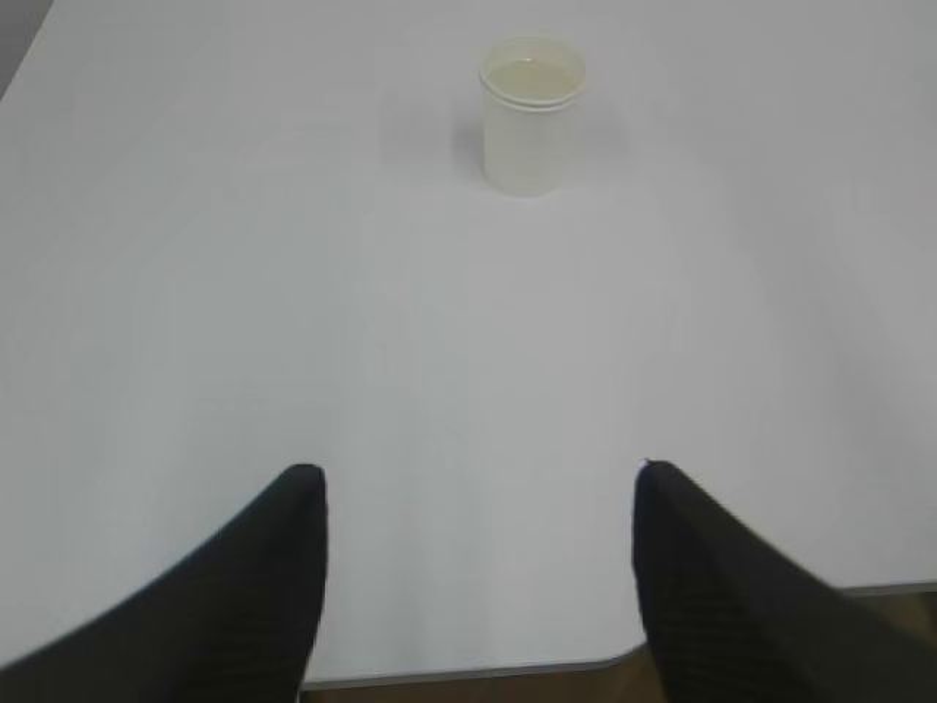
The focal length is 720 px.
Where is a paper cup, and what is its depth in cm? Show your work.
Location: (532, 73)
Endpoints: (532, 37), (532, 194)
Size in pixels = 194 - 37 = 157 px
True size ≈ 10.4 cm
Depth = focal length × true size / size in pixels = 720 × 10.4 / 157 = 47.7 cm
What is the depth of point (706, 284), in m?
0.466
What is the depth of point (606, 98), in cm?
58.3
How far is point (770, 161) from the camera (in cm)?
54.5
